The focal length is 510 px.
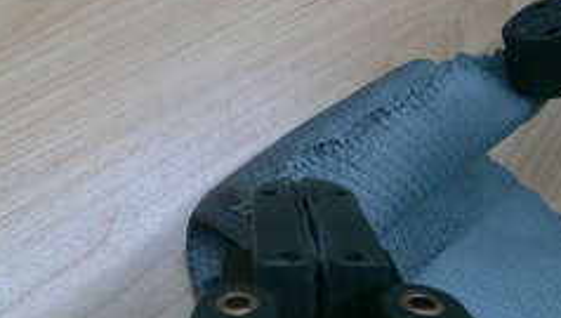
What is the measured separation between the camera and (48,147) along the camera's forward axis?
158 millimetres

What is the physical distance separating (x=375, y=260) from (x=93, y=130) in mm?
119

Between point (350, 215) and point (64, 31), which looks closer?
point (350, 215)

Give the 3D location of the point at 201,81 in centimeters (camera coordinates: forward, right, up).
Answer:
(18.8, -2.9, 2.8)

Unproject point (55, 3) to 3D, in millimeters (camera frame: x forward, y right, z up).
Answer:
(190, -85, 58)

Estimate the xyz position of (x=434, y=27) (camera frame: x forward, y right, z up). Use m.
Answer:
(0.238, 0.068, 0.059)

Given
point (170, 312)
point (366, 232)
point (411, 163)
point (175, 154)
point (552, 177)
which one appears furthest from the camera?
point (552, 177)

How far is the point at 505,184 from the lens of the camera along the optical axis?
0.628 feet

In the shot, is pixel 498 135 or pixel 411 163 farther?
pixel 498 135

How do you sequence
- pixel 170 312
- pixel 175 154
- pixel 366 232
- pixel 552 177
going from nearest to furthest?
pixel 366 232, pixel 170 312, pixel 175 154, pixel 552 177

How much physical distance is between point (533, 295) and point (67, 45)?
0.181 m

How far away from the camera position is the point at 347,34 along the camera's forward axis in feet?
0.725

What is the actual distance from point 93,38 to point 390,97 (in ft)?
0.379

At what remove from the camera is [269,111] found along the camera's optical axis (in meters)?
0.188

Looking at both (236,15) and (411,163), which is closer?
(411,163)

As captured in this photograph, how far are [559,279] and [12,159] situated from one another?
0.599 ft

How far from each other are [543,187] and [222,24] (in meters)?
0.140

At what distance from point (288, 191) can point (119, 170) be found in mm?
83

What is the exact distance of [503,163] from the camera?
0.664ft

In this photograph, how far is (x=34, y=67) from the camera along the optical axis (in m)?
0.173

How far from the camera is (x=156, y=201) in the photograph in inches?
6.21

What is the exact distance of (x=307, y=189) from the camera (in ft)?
0.322

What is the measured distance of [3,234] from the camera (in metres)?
0.140
